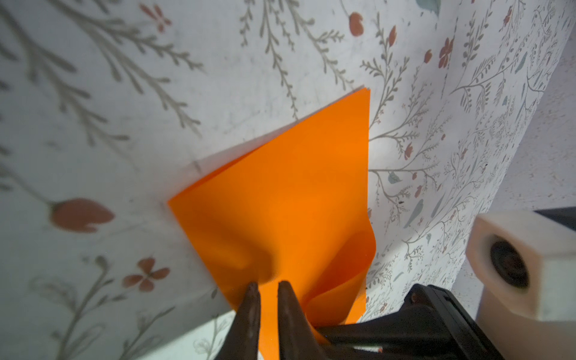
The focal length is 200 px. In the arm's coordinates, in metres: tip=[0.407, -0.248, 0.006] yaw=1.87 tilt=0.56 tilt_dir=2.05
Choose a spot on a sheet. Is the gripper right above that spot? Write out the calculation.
Sheet: at (296, 193)
Spot straight below the gripper: (264, 287)
Offset right in the picture: about 0.016 m
Offset up in the picture: about 0.043 m
Picture right, in the arm's axes = (cos(yaw), sin(yaw)) = (cos(1.87), sin(1.87)) = (-0.295, 0.956)
Picture up, in the arm's axes = (-sin(yaw), cos(yaw)) = (-0.956, -0.295)
Move = offset right * picture right + offset up * picture up = 0.016 * (-0.295, 0.956) + 0.043 * (-0.956, -0.295) = (-0.046, 0.003) m
Goal = tip + move = (0.407, -0.248) + (-0.046, 0.003) = (0.361, -0.245) m
Length of the move = sqrt((-0.046)^2 + 0.003^2) = 0.046 m
Lined up (within 0.02 m)? 0.046 >= 0.02, so no
